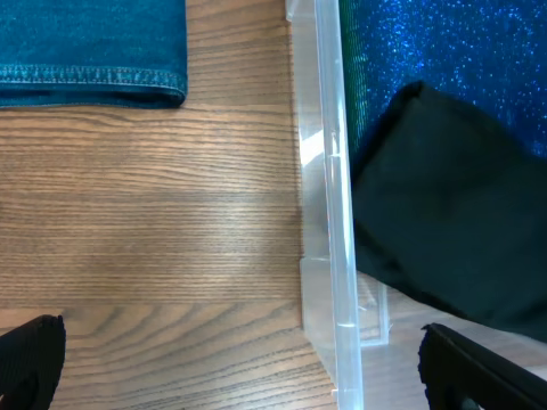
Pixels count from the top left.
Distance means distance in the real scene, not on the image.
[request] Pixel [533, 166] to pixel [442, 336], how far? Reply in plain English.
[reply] The Euclidean distance from pixel [533, 166] to pixel [442, 336] measures 23.1 centimetres.
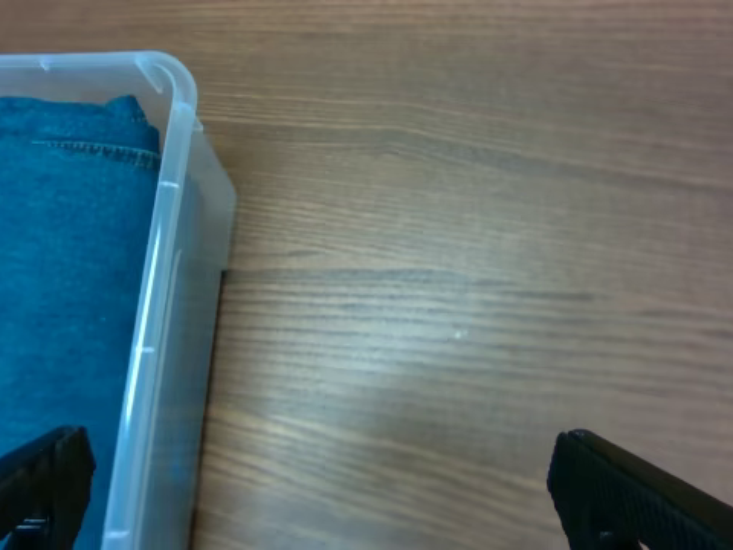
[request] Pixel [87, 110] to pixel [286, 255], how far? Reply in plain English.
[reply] The Euclidean distance from pixel [87, 110] to pixel [286, 255] measures 16.1 centimetres.
